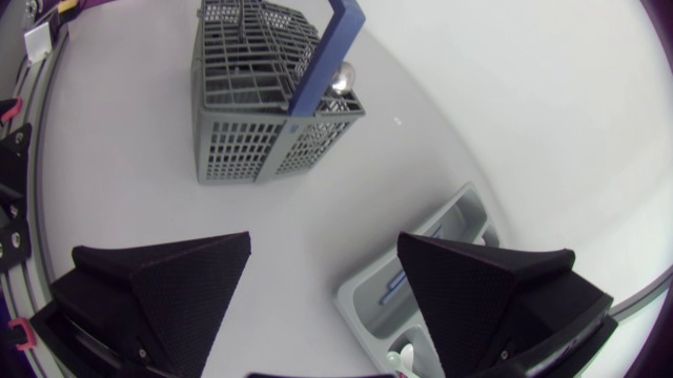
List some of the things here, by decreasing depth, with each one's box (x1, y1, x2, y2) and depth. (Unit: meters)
1. gray cutlery tray: [333, 184, 499, 378]; 0.246 m
2. gray cutlery basket: [191, 0, 365, 184]; 0.184 m

